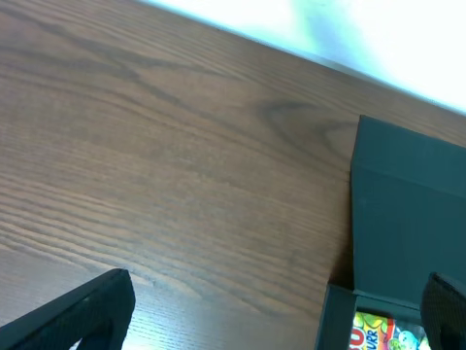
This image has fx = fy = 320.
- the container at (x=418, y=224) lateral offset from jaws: 18.8 cm right
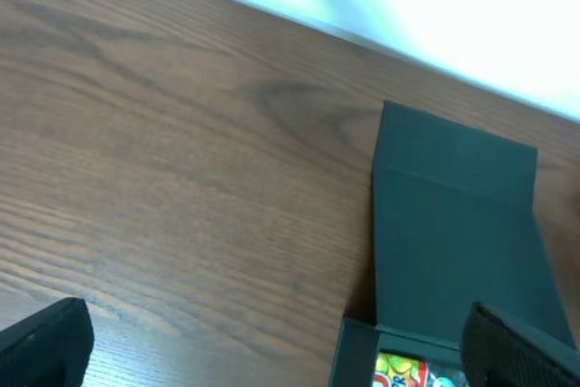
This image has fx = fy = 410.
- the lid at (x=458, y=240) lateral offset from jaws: 18.7 cm right
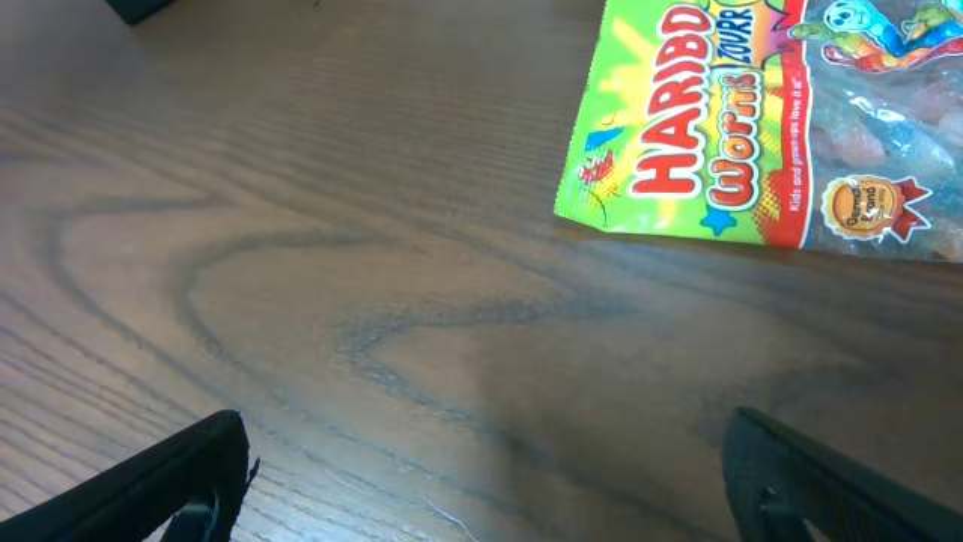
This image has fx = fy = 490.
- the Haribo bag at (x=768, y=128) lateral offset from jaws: 11.1 cm right
